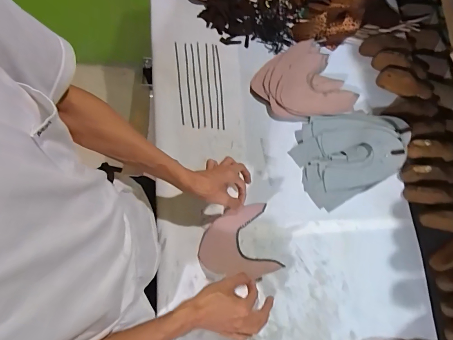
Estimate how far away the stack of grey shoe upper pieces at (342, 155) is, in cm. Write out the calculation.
Endpoints: (301, 182), (406, 122)
Real size ≈ 27.4 cm
Size in pixels = √((406 - 301)² + (182 - 122)²) = 121 px
Focal length ≈ 310 px
Depth = focal length · real size / size in pixels = 310 · 27.4 / 121 = 70.2 cm
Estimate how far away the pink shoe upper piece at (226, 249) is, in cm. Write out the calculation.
Endpoints: (200, 265), (284, 265)
Real size ≈ 17.4 cm
Size in pixels = 284 - 200 = 84 px
Depth = focal length · real size / size in pixels = 310 · 17.4 / 84 = 64.2 cm
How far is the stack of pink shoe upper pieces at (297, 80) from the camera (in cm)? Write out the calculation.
Endpoints: (298, 42), (349, 111)
Real size ≈ 21.4 cm
Size in pixels = √((349 - 298)² + (111 - 42)²) = 86 px
Depth = focal length · real size / size in pixels = 310 · 21.4 / 86 = 77.1 cm
